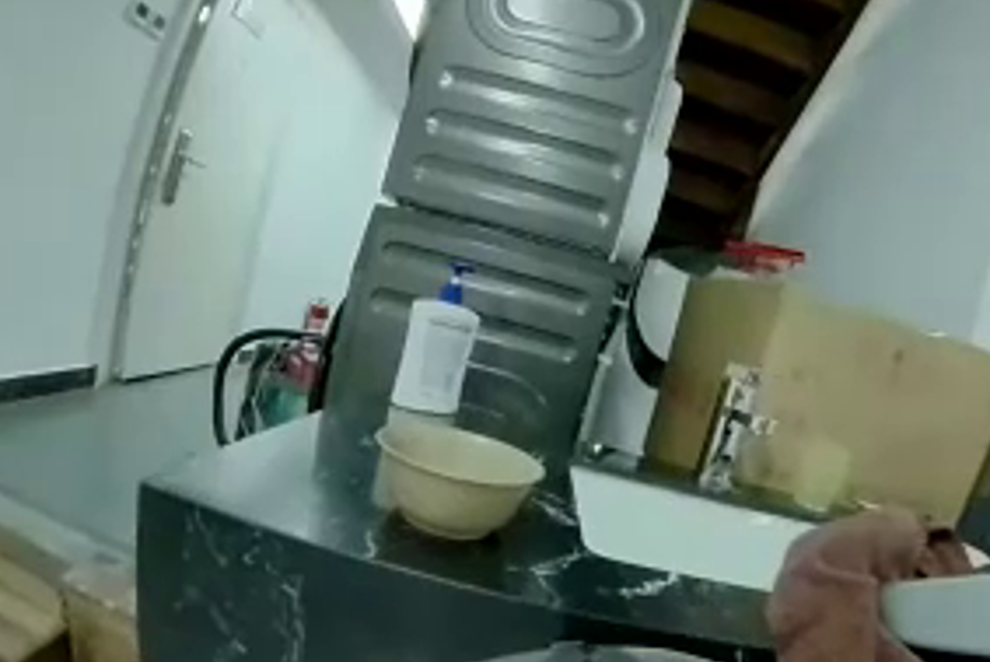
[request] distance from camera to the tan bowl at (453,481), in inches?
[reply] 12.3 inches
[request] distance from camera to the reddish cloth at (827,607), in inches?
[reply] 7.8 inches
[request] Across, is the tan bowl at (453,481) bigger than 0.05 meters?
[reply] Yes
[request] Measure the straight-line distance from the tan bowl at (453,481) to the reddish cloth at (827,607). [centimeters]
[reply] 21.5 centimeters
